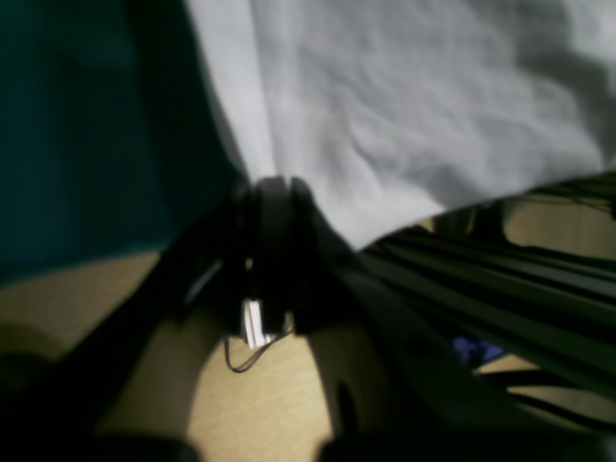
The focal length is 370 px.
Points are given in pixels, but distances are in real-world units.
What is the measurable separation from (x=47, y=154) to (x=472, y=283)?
303 mm

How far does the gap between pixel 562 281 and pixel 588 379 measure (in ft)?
0.211

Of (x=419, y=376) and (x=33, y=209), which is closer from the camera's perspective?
(x=419, y=376)

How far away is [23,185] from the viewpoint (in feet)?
0.315

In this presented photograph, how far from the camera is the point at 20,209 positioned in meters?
0.096

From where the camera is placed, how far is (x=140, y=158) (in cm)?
11.1

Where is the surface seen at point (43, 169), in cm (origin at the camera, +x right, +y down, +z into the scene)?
(-7.6, -1.8, 9.7)

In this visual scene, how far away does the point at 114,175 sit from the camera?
0.353 feet

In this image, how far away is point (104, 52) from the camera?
102 millimetres

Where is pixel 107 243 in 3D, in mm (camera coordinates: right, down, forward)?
(-64, 4, 111)

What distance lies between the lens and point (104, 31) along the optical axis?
101 millimetres

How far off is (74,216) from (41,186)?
0.012 meters

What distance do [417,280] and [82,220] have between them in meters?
0.308

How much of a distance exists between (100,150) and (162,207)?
0.082ft

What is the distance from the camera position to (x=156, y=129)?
0.369ft

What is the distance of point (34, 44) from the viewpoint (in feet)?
0.302

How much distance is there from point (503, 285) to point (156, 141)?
27.2 cm

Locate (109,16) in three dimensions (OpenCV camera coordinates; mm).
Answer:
(-57, -62, 101)

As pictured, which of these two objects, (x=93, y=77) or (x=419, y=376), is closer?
(x=419, y=376)

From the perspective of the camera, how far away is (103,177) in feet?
0.348
